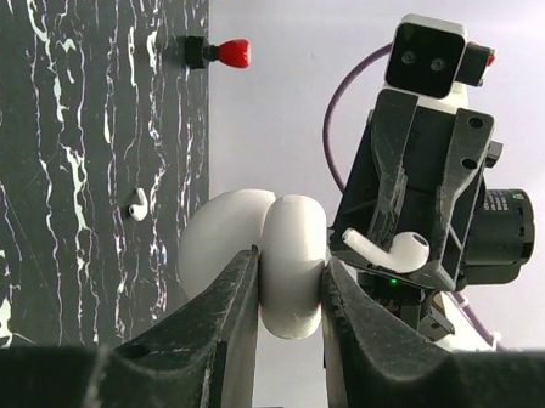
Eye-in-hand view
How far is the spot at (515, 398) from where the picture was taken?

The camera is 33 millimetres from the spot at (515, 398).

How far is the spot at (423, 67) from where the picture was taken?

The camera is 287 millimetres from the spot at (423, 67).

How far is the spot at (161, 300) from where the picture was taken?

The camera is 539 millimetres from the spot at (161, 300).

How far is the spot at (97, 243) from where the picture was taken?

The camera is 382 millimetres from the spot at (97, 243).

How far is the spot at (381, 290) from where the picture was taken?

The camera is 362 millimetres from the spot at (381, 290).

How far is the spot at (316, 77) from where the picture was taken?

The camera is 733 millimetres from the spot at (316, 77).

